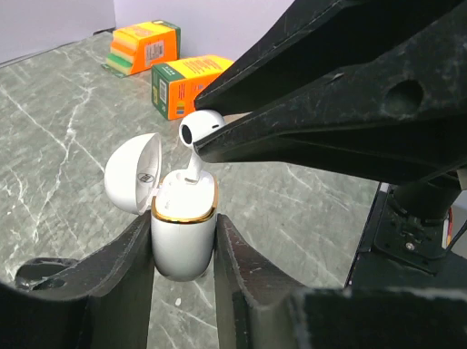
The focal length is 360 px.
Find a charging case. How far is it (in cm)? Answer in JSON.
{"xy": [181, 205], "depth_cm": 12.0}
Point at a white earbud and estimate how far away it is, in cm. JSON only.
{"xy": [199, 123], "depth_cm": 13.2}
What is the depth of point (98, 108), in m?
0.603
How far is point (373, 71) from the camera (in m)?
0.078
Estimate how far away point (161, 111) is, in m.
0.601
